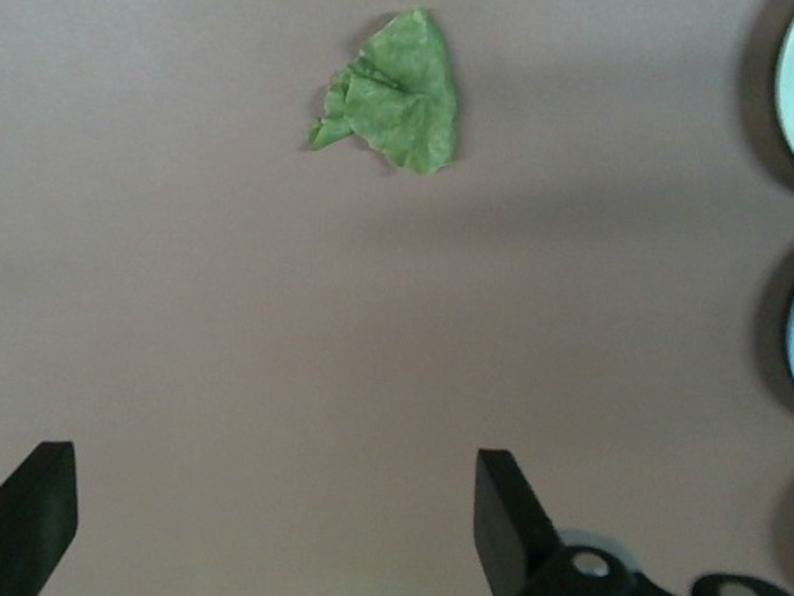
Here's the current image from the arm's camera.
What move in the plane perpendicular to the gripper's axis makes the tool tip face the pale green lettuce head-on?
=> right: 6 centimetres, up: 12 centimetres
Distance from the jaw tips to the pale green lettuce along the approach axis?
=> approximately 32 centimetres
